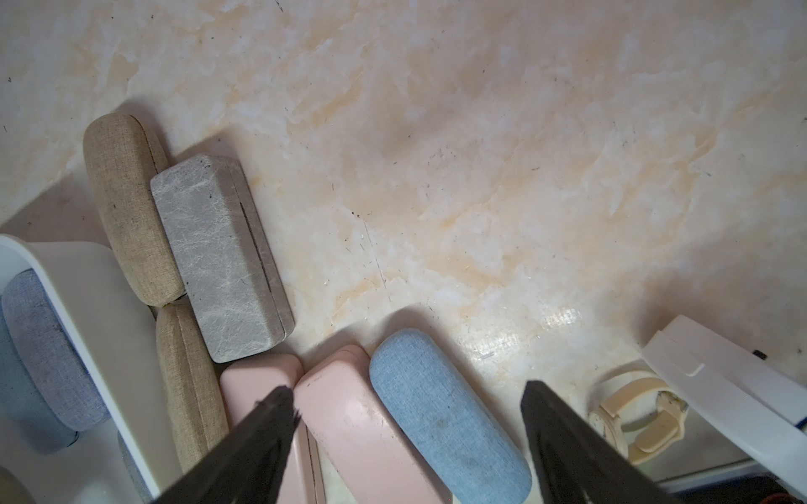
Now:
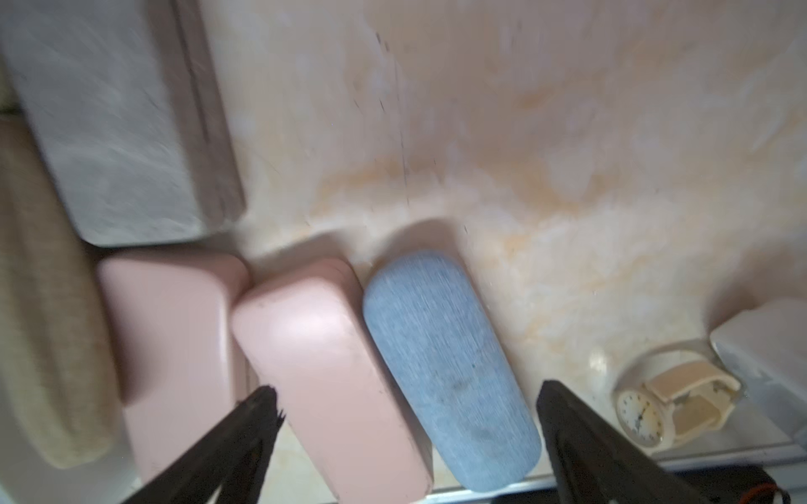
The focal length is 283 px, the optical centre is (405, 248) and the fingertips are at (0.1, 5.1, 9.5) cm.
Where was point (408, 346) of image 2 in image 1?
[400, 398]
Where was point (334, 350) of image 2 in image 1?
[356, 409]
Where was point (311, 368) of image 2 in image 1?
[344, 425]
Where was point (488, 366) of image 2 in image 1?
[460, 405]
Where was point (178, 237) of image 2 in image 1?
[260, 350]
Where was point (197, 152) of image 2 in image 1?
[266, 300]
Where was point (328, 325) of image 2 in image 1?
[349, 392]
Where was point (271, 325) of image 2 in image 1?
[315, 397]
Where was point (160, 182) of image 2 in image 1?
[249, 322]
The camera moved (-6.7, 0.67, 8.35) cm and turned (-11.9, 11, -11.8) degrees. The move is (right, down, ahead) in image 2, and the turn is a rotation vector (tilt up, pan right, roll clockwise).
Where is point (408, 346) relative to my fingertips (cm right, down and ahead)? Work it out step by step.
Same point in image 1: (400, 398)
Lens distortion: small
Corrected for the turn = (400, 398) rotated by (11.9, -11, 11.8) degrees = (324, 324)
Shift in x = 324 - 408 = -84 px
Pixels from centre = 324 - 405 = -81 px
Depth = (focal length * move right - pixels from centre * move ahead) / shift = (283 * (-6.7) - (-81) * 8.35) / (-84) = (-1896.1 - (-676.35)) / (-84) = -1219.75 / (-84) = 14.5 cm
Right of the camera ≈ 0.1 cm
Down from the camera ≈ 4.7 cm
From the fingertips = (right, down, depth) - fingertips = (0.1, 4.7, 14.5) - (0.1, 5.1, 9.5) = (0.0, -0.4, 5.0) cm
If I closed now, would that point be between the fingertips? no
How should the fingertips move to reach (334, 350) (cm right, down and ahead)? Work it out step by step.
Same point in image 1: (356, 409)
Lens distortion: small
Corrected for the turn = (356, 409) rotated by (11.9, -11, 11.8) degrees = (279, 328)
Shift in x = 279 - 334 = -55 px
Pixels from centre = 279 - 405 = -126 px
Depth = (focal length * move right - pixels from centre * move ahead) / shift = (283 * (-6.7) - (-126) * 8.35) / (-55) = (-1896.1 - (-1052.1)) / (-55) = -844 / (-55) = 15.3 cm
Right of the camera ≈ -3.8 cm
Down from the camera ≈ 5.1 cm
From the fingertips = (right, down, depth) - fingertips = (-3.8, 5.1, 15.3) - (0.1, 5.1, 9.5) = (-3.9, 0.0, 5.8) cm
If I closed now, would that point be between the fingertips? no
